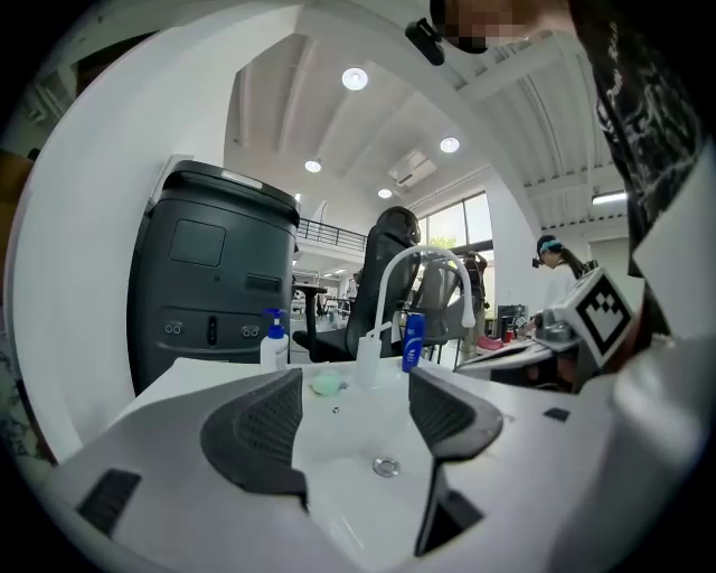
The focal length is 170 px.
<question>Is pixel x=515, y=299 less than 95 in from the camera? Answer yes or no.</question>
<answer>no</answer>
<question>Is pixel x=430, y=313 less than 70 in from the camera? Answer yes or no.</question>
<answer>yes</answer>
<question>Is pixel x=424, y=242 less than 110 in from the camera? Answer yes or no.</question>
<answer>no</answer>
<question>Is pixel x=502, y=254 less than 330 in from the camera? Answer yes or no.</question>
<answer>yes</answer>
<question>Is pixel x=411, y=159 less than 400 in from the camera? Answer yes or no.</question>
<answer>yes</answer>
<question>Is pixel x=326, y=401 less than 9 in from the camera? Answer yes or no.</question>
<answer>no</answer>
